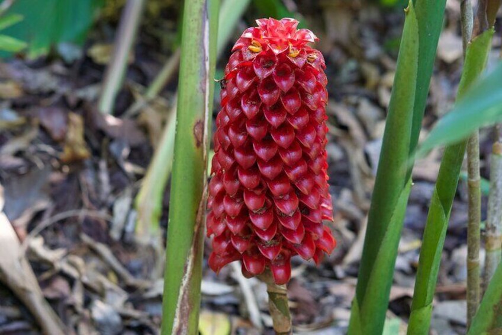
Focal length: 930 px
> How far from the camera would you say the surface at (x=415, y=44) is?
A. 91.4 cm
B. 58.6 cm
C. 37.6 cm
B.
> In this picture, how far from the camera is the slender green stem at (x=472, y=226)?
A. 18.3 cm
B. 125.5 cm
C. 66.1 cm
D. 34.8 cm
C.
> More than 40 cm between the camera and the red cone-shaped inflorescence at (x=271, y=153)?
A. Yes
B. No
A.
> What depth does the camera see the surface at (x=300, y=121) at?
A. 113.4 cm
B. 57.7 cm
B.
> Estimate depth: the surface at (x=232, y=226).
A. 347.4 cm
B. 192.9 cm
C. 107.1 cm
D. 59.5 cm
D.
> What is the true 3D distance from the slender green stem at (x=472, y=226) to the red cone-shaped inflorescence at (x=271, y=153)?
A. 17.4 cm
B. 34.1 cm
A.
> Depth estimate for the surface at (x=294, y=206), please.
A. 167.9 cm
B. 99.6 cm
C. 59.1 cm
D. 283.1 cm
C.
